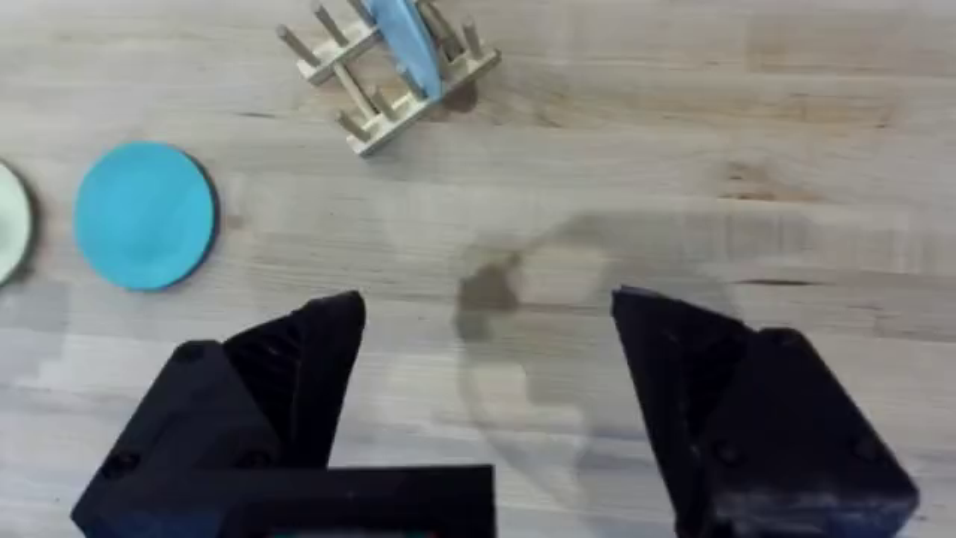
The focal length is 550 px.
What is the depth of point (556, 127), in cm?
40.4
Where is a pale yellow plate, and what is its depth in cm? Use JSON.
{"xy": [15, 202], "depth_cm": 43.8}
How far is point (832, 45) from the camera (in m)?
0.39
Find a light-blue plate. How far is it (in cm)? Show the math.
Position in the image: (144, 215)
Edge pixels: (145, 142), (145, 289)
Size in the image = 289 - 142 = 147 px
Physical size: about 11.5 cm
Depth = focal length * physical size / size in the image = 550 * 11.5 / 147 = 43.0 cm
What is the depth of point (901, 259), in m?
0.38
